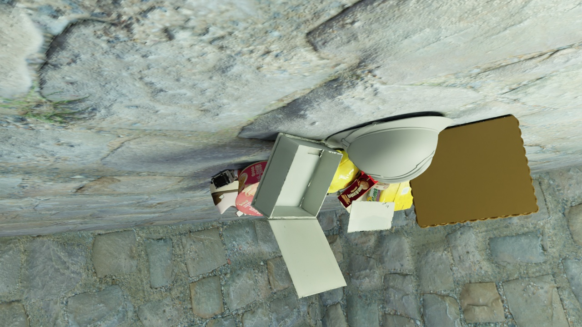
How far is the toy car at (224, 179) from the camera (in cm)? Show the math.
Endpoints: (211, 183), (236, 173)
True span ≈ 7.5 cm
Span in the image = √((236 − 211)² + (183 − 173)²) = 27 px
Focal length ≈ 420 px
Distance from the camera = focal length × true span ÷ span in the image = 420 × 7.5 ÷ 27 = 116.7 cm
